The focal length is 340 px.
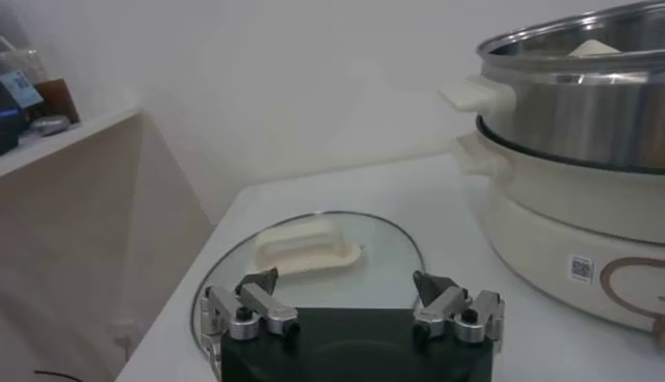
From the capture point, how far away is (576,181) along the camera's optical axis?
24.2cm

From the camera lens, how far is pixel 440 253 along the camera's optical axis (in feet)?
1.341

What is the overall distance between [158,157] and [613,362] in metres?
0.764

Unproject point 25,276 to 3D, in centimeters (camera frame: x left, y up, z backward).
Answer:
(82.8, -22.5, -90.7)

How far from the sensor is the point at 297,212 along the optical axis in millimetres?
569

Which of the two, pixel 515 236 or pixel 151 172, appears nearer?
pixel 515 236

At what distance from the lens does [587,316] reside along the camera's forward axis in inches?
11.49

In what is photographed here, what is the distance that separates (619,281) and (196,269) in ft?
1.561

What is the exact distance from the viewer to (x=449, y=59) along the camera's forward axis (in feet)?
1.915

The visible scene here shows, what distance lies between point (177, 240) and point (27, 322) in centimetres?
61.7

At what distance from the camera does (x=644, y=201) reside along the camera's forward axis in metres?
0.217

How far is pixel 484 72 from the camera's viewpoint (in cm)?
30.2

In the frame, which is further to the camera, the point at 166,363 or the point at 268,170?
the point at 268,170

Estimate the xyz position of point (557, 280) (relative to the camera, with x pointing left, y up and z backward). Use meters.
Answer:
(-0.192, -0.076, -0.292)

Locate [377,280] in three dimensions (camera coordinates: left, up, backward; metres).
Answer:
(-0.049, -0.100, -0.389)

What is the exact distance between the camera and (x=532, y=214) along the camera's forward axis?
0.294 metres

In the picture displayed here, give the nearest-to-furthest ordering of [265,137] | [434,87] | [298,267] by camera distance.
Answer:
[298,267]
[434,87]
[265,137]

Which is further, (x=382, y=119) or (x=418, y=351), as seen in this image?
(x=382, y=119)

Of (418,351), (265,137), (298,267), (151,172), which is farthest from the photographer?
(151,172)

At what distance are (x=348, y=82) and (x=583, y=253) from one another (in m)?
0.460

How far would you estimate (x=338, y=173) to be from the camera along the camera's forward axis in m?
0.672

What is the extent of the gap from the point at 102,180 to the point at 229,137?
0.321 metres

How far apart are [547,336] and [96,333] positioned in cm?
117.0
